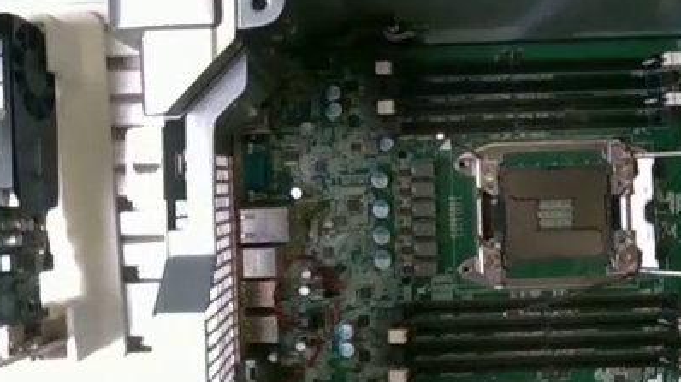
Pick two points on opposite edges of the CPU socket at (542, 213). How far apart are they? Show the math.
True span ≈ 7.8 cm
Edge pixels: (476, 216), (625, 211)
Apparent span = √((625 - 476)² + (216 - 211)²) = 149 px
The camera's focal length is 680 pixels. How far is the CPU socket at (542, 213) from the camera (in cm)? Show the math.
Depth = focal length · true span / apparent span = 680 · 7.8 / 149 = 35.6 cm
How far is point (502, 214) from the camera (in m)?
0.356
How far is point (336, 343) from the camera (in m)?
0.357
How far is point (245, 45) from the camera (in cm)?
22.6
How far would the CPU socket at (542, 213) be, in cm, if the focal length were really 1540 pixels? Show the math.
Depth = focal length · true span / apparent span = 1540 · 7.8 / 149 = 80.6 cm
